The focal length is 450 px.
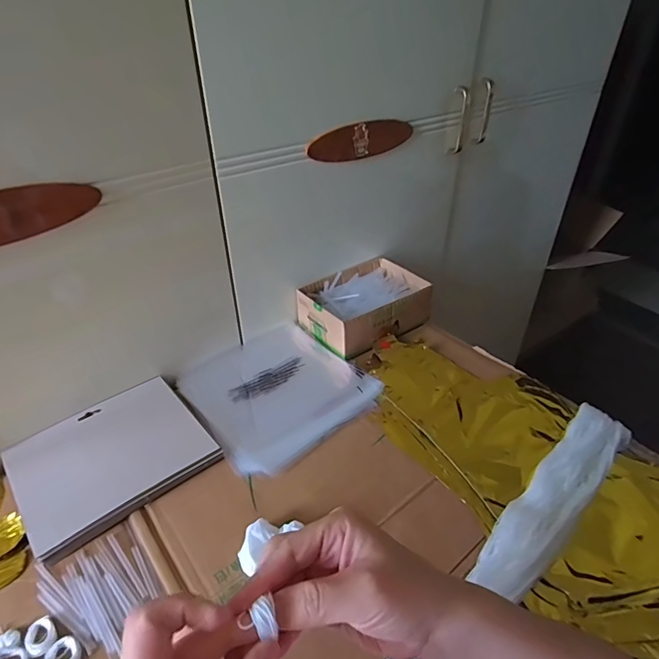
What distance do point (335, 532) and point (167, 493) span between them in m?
0.319

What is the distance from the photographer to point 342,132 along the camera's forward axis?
62.2 centimetres

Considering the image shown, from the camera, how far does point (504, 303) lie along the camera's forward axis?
1438 millimetres

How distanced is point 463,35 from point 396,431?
625 millimetres

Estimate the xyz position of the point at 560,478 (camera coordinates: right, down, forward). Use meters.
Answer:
(0.256, 0.165, 0.492)

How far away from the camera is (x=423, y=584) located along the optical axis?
0.242m

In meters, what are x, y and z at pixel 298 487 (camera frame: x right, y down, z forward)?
(-0.034, 0.176, 0.501)

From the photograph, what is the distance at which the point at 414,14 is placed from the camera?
0.757m

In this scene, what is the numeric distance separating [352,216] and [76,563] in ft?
2.135

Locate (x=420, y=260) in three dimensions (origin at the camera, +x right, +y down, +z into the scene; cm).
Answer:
(18.6, -14.0, 90.3)

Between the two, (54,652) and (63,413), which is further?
(63,413)

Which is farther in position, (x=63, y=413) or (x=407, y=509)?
(x=63, y=413)

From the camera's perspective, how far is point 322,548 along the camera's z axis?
243 millimetres

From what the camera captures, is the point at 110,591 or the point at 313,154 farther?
the point at 313,154

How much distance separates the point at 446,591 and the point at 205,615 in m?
0.132

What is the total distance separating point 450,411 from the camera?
0.585 metres

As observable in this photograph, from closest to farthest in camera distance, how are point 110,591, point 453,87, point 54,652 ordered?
point 54,652 → point 110,591 → point 453,87

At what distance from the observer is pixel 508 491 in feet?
1.631

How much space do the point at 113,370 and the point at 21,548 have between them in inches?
8.71

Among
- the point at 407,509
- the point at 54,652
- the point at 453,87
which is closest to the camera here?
the point at 54,652

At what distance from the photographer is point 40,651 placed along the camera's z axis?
0.376 meters

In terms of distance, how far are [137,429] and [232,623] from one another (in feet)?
1.263

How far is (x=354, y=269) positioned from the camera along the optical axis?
778 mm
